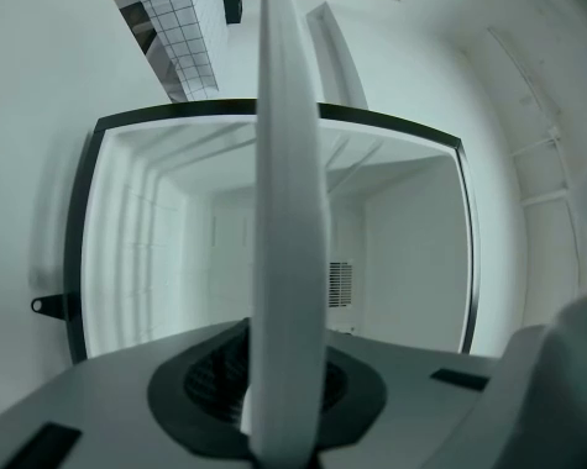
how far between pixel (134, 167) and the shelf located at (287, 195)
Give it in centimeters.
21.7
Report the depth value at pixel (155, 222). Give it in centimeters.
22.7
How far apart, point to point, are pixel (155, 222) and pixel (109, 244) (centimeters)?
9.4
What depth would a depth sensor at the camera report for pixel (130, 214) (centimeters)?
17.0
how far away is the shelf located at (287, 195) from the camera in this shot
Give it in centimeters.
7.3
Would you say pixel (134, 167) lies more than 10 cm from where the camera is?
Yes.
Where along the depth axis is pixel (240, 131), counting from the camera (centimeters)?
15.9
